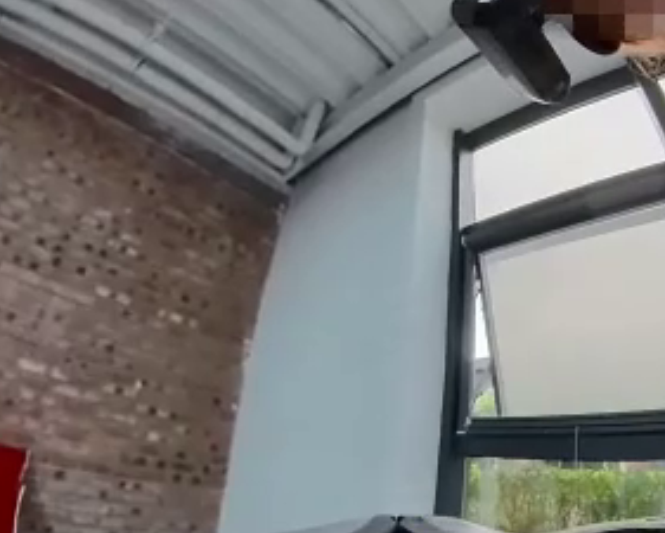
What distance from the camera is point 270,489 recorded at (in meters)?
1.33

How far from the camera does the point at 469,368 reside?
120.6 centimetres

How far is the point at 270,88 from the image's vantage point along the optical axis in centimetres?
226.7

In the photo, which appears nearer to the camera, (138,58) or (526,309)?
(526,309)

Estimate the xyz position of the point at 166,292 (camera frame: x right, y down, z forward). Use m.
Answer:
(-0.870, 0.116, 1.835)

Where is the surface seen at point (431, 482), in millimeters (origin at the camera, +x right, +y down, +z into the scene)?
(318, 715, 1010)

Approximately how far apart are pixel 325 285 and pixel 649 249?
132.9cm

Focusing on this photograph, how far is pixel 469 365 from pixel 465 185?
90.9 cm

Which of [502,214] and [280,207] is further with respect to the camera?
[280,207]

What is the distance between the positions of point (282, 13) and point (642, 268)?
2078 mm

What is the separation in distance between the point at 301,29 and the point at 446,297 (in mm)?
1652

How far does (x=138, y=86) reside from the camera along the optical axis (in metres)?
1.86

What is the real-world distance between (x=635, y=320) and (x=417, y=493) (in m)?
0.92

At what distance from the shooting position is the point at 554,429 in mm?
839

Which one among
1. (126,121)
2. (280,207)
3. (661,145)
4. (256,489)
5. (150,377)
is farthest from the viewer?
(280,207)

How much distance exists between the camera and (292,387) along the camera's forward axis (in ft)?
5.00

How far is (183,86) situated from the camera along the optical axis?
1.86 meters

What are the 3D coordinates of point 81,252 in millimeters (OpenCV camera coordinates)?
(-1212, -106, 1613)

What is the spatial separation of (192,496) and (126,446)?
16.45 inches

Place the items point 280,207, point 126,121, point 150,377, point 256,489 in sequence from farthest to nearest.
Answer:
point 280,207
point 126,121
point 150,377
point 256,489

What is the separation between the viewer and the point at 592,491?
0.74 m

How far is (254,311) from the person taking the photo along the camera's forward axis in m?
2.13

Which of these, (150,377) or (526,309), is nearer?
(526,309)
